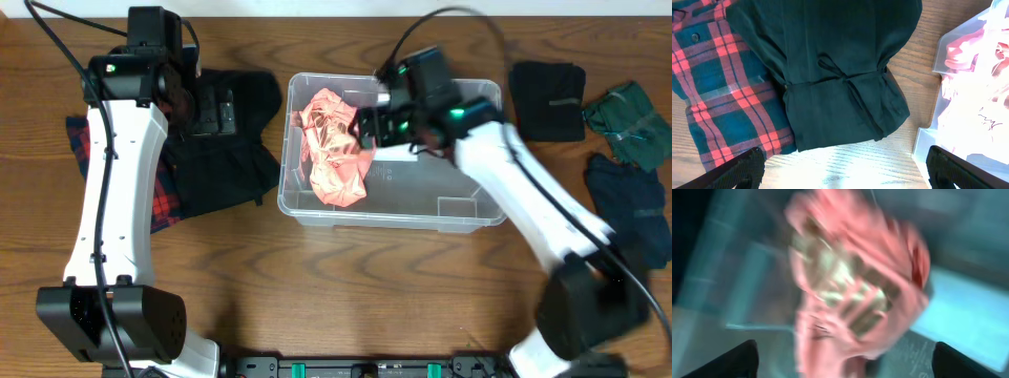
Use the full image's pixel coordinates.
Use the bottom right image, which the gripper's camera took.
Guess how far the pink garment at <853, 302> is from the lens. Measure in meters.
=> Measured from the camera, the pink garment at <853, 302> is 0.201 m away.
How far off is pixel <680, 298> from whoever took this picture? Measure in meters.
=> The range from the camera to pixel <680, 298> is 0.359 m.
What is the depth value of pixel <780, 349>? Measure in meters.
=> Pixel <780, 349> sits 0.309 m from the camera.
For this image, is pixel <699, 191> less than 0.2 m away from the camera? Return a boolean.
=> False
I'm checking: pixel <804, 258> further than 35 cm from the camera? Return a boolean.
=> False
